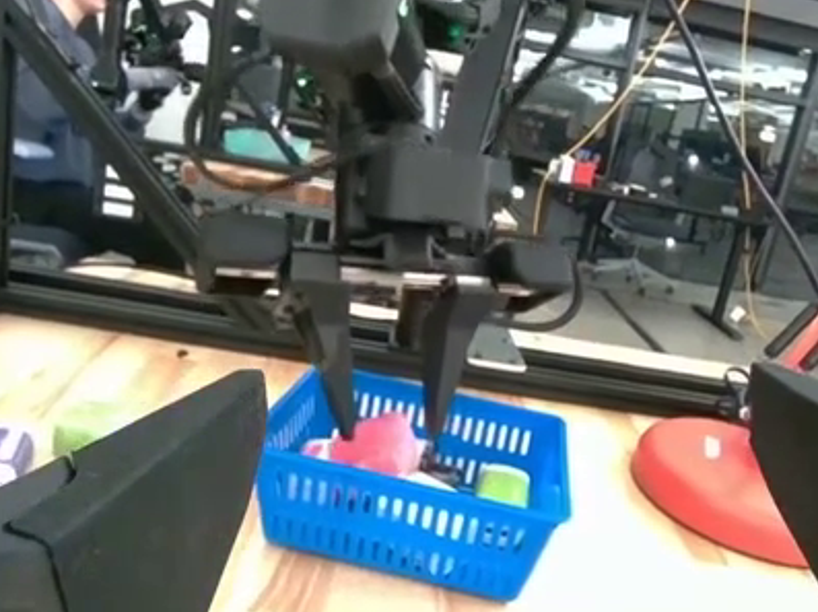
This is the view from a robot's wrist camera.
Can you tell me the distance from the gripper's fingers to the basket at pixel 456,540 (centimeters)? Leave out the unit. 21.7
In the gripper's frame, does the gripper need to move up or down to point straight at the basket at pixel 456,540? down
